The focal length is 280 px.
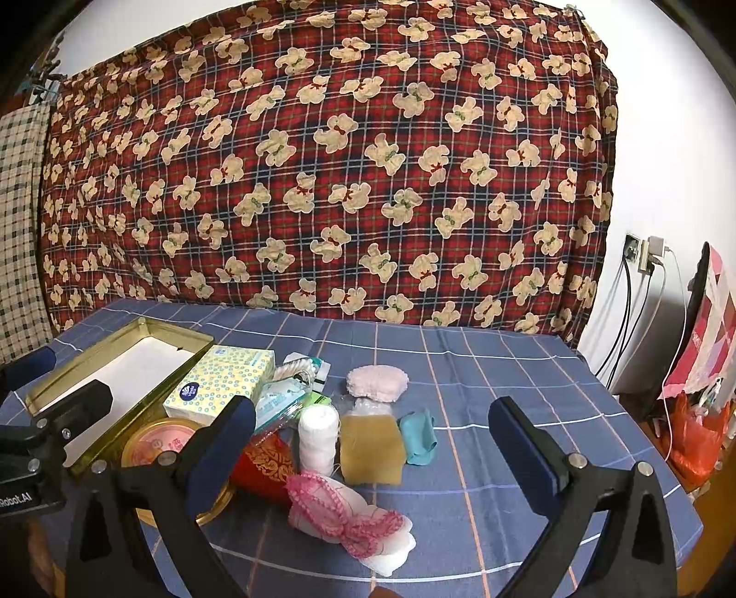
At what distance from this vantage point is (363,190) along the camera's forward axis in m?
0.469

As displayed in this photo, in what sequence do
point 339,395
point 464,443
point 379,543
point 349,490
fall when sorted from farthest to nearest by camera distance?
point 339,395
point 464,443
point 349,490
point 379,543

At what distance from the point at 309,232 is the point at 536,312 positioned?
517 millimetres

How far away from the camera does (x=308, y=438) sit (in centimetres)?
20.6

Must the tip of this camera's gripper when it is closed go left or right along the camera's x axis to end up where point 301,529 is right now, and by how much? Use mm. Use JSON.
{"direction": "left", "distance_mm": 57}

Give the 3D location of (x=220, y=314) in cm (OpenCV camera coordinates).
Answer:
(-31.6, -0.5, 53.4)

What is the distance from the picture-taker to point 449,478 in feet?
0.804

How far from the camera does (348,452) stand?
22.7 cm

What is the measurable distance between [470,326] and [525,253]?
0.655 ft

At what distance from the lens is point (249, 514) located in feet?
0.600

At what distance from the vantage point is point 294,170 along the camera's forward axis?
44.3cm

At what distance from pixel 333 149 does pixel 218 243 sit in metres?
0.287

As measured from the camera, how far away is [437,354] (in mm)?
481

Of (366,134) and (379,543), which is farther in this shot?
(366,134)

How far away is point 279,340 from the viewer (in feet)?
1.547

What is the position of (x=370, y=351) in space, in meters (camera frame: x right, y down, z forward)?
(-0.001, 0.058, 0.470)

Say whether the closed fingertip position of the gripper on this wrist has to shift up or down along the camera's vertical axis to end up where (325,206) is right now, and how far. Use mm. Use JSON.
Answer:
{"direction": "up", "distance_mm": 236}

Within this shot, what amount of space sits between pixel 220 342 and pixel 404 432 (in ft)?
1.123

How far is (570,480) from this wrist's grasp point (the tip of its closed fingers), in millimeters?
93

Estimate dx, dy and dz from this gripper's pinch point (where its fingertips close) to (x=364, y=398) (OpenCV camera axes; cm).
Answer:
(-0.9, 6.2, 20.3)

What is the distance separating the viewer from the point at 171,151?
15.66 inches

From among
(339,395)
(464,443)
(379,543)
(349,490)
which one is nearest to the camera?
(379,543)

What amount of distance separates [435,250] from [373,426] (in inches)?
14.85

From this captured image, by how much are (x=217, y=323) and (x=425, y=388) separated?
40.5 centimetres

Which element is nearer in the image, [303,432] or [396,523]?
[396,523]

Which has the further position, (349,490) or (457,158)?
(457,158)

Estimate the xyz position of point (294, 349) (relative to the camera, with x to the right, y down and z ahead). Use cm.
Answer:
(-12.6, 5.4, 45.0)
